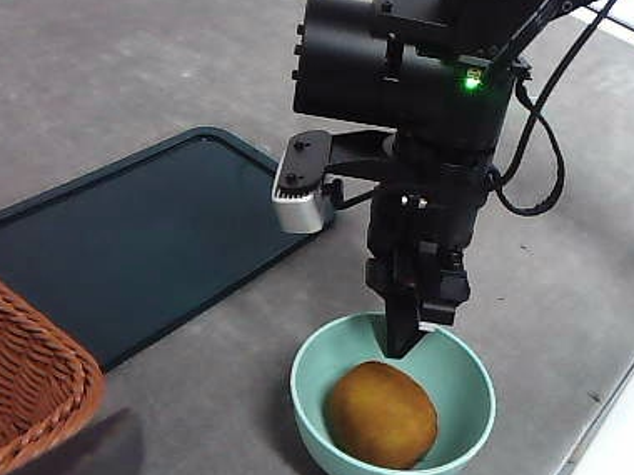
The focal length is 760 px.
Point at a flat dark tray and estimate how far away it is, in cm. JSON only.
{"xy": [132, 245], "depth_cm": 55.3}
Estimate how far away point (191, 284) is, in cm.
53.6
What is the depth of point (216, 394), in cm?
47.4
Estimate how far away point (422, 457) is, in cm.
44.8
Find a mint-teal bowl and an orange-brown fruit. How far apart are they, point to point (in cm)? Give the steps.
Mint-teal bowl: at (304, 417), depth ≈ 41.7 cm
Orange-brown fruit: at (379, 414), depth ≈ 43.6 cm
Offset across the image ≈ 4.0 cm
Depth offset = 43.6 - 41.7 = 1.9 cm
Distance = √(offset across the image² + depth offset²) = √(4.0² + 1.9²) = 4.4 cm
